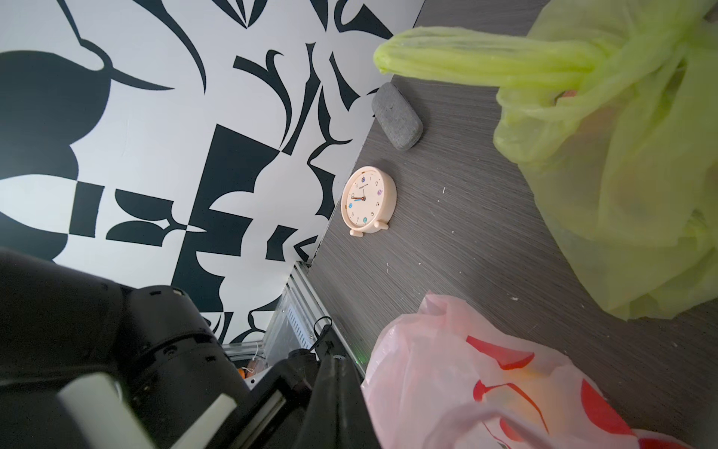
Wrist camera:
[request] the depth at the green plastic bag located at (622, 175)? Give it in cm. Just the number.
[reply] 14.5
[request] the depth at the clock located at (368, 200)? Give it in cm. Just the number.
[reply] 50.1
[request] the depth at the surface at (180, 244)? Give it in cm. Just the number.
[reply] 53.8
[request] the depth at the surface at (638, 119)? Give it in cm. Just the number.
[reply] 12.9
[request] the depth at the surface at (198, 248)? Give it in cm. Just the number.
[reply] 56.1
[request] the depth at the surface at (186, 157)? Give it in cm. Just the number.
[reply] 47.8
